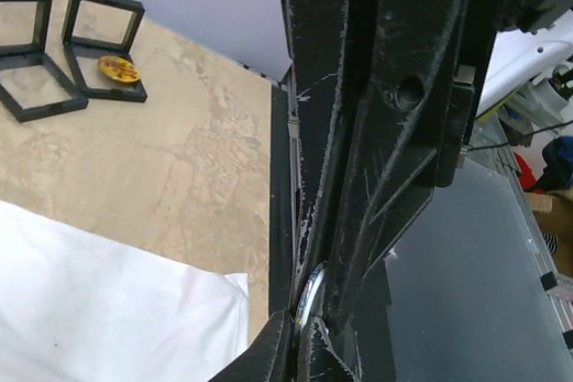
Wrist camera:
The gap from the gripper tips to the cloth at pixel column 77, row 316 is around 25.8 centimeters.
